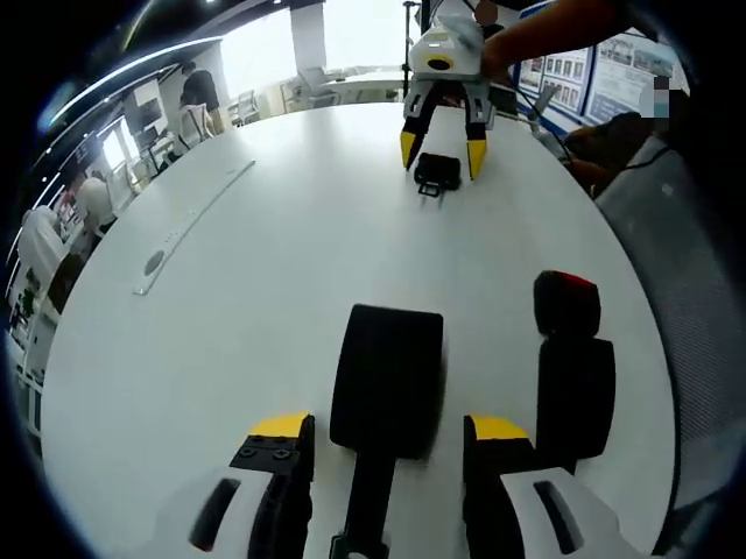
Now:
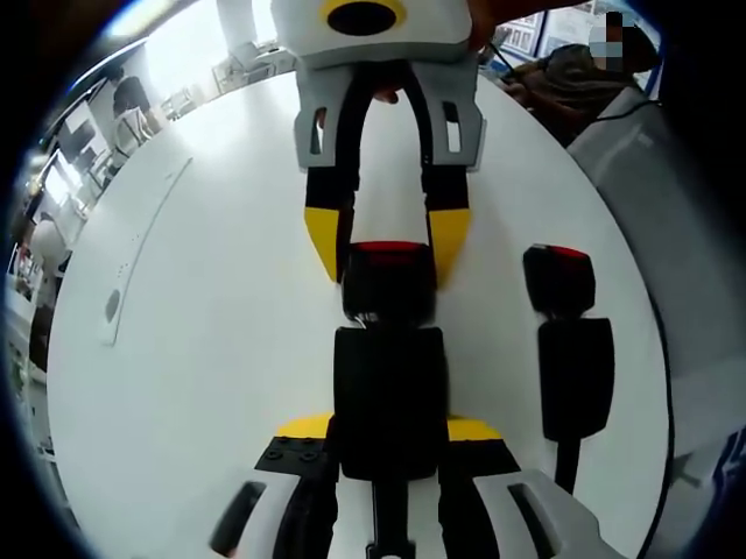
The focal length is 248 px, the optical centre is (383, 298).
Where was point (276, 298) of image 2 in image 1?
[310, 285]
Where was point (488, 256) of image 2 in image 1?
[505, 282]
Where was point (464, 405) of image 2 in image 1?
[461, 409]
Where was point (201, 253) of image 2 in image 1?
[250, 238]
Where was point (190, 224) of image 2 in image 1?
[246, 214]
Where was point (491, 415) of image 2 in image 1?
hidden
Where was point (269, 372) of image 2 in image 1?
[287, 344]
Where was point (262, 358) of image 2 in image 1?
[284, 331]
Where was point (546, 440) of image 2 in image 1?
hidden
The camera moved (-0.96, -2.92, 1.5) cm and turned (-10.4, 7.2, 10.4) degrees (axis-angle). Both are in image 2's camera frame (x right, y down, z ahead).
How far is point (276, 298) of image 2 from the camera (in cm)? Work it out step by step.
Same point in image 1: (310, 285)
Lens distortion: too large to triangulate
Depth ~ 15.5 cm
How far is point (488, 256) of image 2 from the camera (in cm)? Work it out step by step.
Same point in image 1: (505, 282)
Lens distortion: too large to triangulate
Depth ~ 16.5 cm
